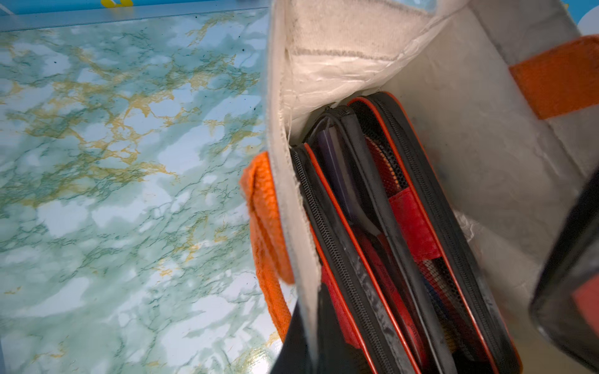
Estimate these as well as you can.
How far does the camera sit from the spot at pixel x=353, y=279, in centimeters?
14.5 centimeters or so.
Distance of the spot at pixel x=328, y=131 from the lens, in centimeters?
About 16.3 centimeters from the camera.
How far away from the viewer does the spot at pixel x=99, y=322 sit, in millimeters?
Close to 239 millimeters.
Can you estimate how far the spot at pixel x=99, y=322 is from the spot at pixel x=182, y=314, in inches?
Best guess: 3.4 inches.
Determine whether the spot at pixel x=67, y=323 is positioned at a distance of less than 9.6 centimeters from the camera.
nope
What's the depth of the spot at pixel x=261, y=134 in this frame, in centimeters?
Around 31.8 centimeters.
